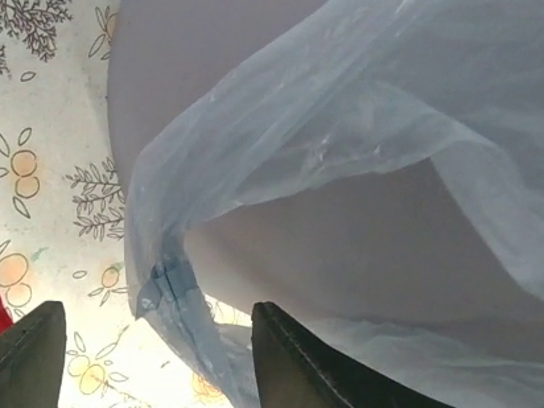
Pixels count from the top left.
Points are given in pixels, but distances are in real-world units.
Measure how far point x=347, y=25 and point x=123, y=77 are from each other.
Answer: 11.0 cm
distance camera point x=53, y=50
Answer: 18.3 cm
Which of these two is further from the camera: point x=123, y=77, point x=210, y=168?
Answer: point x=123, y=77
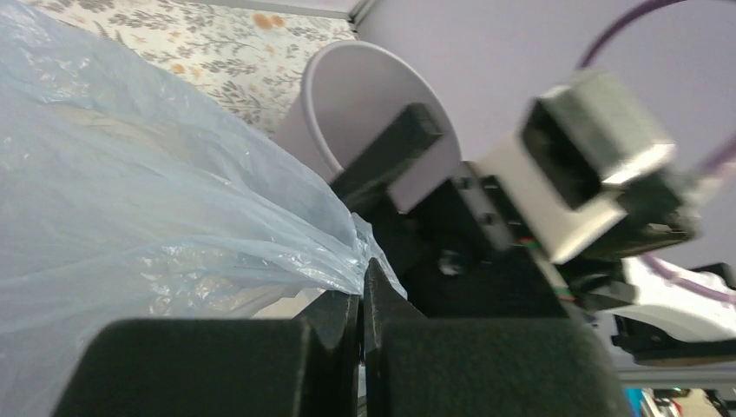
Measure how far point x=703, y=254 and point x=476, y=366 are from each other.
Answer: 76.2 cm
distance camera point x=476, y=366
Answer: 3.1 cm
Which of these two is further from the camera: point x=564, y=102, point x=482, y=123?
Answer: point x=482, y=123
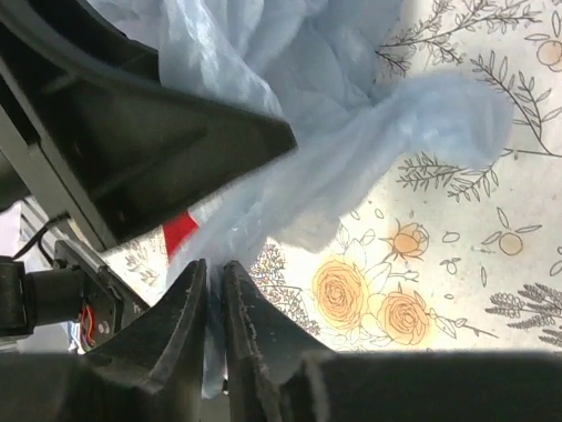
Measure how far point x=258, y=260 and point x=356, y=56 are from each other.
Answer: 14.5 cm
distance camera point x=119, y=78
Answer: 15.2 cm
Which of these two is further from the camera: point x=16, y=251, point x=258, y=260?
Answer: point x=16, y=251
